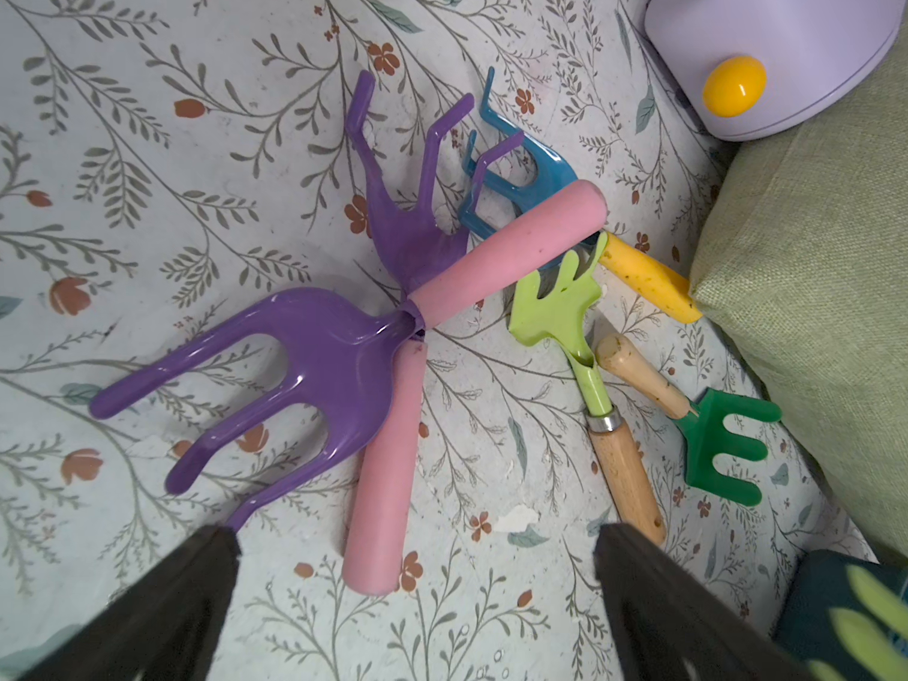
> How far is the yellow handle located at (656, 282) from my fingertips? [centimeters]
Approx. 22.5 cm.
